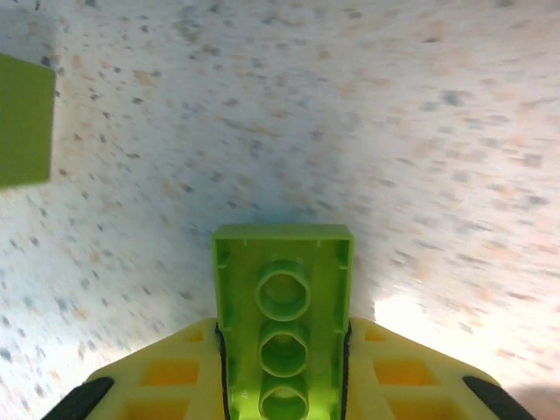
**Question:** Report the depth value at the surface at x=173, y=112. In cm, please.
**Answer:** 9.3

**Question:** How far back from the lens is the surface at x=348, y=173, in cm?
**Answer:** 9.6

**Question:** How far does the camera sit from the surface at x=444, y=282, in cm?
**Answer:** 10.2

**Question:** What's the distance from my viewpoint to the surface at x=217, y=75, in cm?
**Answer:** 9.1

